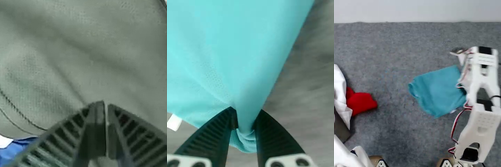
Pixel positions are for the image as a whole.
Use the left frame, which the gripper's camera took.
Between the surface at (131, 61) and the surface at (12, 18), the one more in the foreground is the surface at (131, 61).
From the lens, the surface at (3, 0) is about 20 centimetres away.
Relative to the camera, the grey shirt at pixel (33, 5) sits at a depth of 19 centimetres.
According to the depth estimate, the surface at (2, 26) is 21 centimetres from the camera.
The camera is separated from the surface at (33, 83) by 21 centimetres.
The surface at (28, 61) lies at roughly 21 centimetres from the camera.
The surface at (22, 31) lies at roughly 21 centimetres from the camera.
